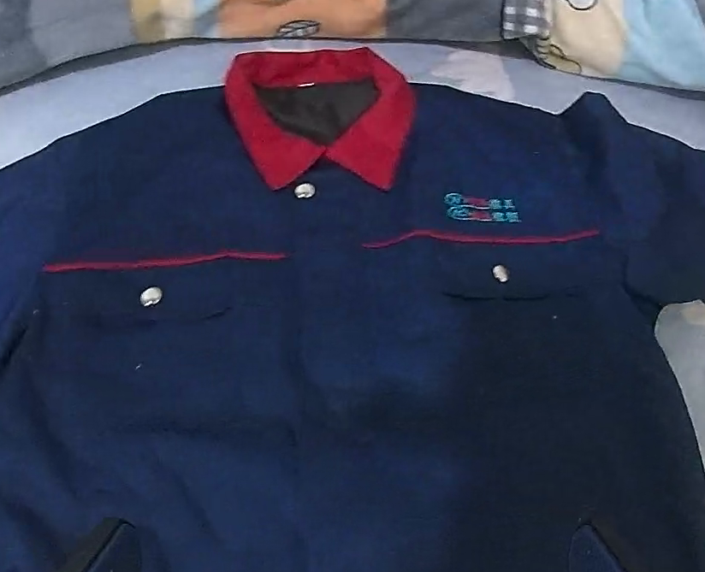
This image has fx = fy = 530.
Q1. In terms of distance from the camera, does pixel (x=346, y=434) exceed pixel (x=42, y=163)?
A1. No

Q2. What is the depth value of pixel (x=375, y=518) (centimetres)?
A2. 31.2 centimeters

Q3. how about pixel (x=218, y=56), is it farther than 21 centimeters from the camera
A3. Yes

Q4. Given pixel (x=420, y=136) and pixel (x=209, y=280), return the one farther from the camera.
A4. Pixel (x=420, y=136)

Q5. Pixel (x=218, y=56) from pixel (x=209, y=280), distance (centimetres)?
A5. 28.7 centimeters

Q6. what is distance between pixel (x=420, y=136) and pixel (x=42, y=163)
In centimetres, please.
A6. 36.5 centimeters

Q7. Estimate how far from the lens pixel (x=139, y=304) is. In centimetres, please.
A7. 37.6 centimeters

